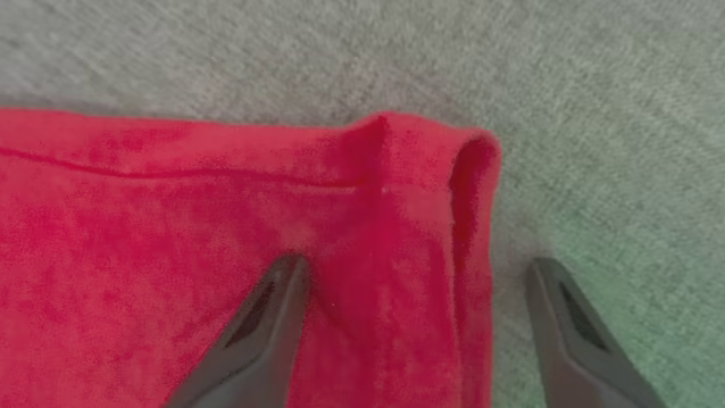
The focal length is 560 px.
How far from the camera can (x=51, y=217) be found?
104 millimetres

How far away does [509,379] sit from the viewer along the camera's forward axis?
0.324 ft

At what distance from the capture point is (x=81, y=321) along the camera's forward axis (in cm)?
10.3

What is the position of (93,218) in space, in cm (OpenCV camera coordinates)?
(-4.7, 0.3, 10.3)

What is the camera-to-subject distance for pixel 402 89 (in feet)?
0.350

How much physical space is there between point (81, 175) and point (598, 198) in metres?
0.094

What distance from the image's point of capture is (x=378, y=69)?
107 millimetres

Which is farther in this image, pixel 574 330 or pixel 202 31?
pixel 202 31

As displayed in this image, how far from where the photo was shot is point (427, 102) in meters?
0.106

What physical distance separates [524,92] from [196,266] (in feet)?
0.223

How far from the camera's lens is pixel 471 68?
0.348 ft

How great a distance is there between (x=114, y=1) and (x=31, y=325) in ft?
0.201

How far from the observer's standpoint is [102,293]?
10.3cm

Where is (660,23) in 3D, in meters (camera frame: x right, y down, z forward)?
(0.058, -0.035, 0.104)

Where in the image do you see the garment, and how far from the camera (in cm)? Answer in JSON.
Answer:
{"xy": [25, 313], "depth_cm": 10.4}

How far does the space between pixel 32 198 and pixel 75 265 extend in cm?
1.4
